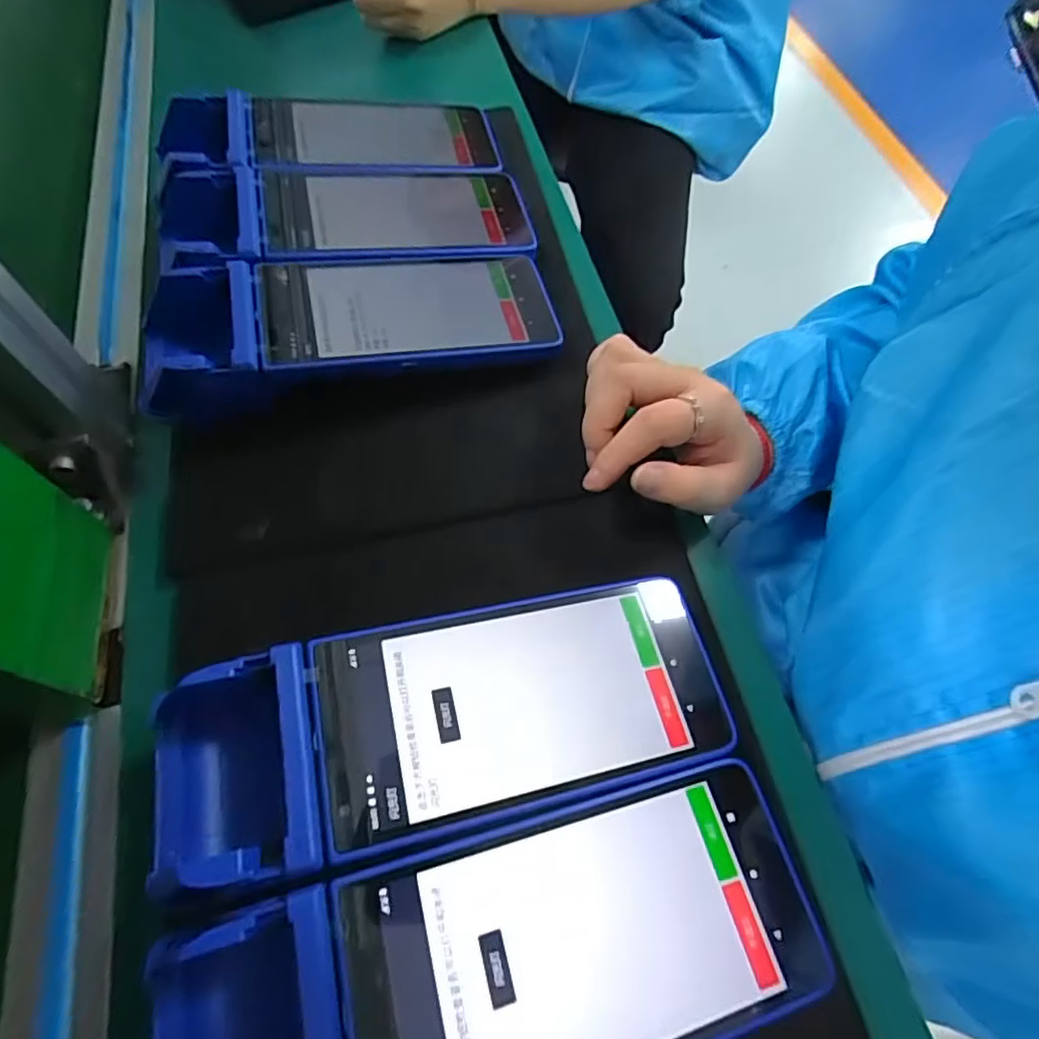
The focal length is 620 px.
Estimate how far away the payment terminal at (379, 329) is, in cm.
34.6
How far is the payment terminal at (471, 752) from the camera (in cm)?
24.9
